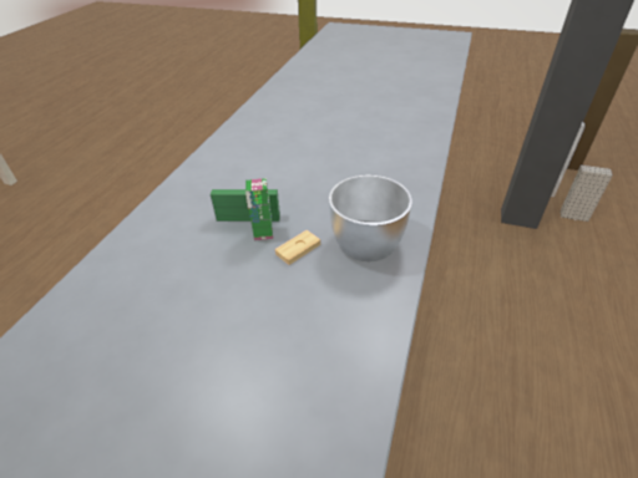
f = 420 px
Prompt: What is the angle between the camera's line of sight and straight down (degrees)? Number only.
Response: 48

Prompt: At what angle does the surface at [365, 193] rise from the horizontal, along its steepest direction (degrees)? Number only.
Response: 85

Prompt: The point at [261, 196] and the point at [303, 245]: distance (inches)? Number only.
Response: 4

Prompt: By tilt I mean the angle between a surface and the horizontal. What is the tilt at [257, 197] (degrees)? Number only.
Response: 90

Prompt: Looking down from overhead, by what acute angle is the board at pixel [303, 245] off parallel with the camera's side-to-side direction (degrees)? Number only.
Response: 43

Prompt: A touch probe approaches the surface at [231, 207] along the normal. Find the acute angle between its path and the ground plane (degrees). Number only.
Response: 0

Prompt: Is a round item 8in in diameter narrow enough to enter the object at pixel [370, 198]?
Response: No

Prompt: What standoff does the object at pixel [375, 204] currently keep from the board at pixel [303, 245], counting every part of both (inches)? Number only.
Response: 1

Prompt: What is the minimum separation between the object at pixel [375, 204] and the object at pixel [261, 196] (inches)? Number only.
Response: 4

